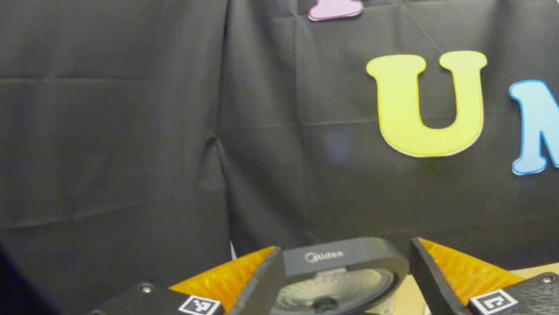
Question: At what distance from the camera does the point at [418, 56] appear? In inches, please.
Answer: 23.3 inches.

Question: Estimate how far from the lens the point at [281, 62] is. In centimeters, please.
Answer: 79.9 centimeters.

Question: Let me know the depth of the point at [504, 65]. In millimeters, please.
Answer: 467 millimeters.

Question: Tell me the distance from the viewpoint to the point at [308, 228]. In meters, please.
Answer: 0.834 meters.

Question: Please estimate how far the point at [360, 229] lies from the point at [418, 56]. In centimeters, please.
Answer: 62.4 centimeters.

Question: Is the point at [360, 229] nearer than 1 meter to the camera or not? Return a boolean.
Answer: True

